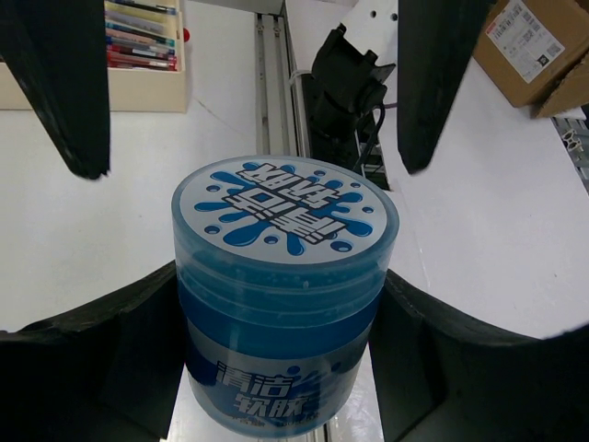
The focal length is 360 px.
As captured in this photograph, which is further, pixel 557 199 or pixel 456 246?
pixel 557 199

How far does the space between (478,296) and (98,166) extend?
486 millimetres

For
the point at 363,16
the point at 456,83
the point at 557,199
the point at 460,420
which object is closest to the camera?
the point at 460,420

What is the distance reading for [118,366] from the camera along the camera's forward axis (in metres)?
0.080

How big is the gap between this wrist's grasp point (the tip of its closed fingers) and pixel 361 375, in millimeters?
292

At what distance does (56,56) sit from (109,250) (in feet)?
1.112

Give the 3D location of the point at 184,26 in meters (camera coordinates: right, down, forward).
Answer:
(-0.172, -0.309, 0.559)

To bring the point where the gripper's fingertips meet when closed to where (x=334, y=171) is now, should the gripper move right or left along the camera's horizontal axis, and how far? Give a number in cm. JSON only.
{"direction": "right", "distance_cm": 2.0}

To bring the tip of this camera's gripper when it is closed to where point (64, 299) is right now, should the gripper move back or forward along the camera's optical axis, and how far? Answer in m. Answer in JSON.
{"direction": "forward", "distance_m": 0.205}

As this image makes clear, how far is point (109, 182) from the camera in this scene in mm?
418

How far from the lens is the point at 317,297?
0.281 feet

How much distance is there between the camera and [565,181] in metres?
0.615

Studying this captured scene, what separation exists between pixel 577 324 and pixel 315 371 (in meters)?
0.552

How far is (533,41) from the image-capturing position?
0.597 metres

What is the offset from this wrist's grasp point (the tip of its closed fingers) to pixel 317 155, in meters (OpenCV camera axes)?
(0.038, -0.111, 0.345)

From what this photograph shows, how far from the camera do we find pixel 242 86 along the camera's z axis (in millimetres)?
535

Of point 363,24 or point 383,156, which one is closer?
point 363,24

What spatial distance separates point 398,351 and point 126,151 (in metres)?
0.437

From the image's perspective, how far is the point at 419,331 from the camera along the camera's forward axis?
7.8 centimetres

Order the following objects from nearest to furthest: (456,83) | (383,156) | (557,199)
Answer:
(456,83) < (383,156) < (557,199)

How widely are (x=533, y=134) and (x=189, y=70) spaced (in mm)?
605

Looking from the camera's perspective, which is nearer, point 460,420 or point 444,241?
point 460,420

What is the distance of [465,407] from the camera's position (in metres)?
0.060

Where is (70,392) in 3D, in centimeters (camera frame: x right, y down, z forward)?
(-4.0, 3.0, 6.4)

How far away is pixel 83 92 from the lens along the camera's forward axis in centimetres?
9.5

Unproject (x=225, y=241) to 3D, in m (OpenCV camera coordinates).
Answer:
(-0.017, 0.004, 0.086)

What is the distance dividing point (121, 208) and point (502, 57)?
0.686m
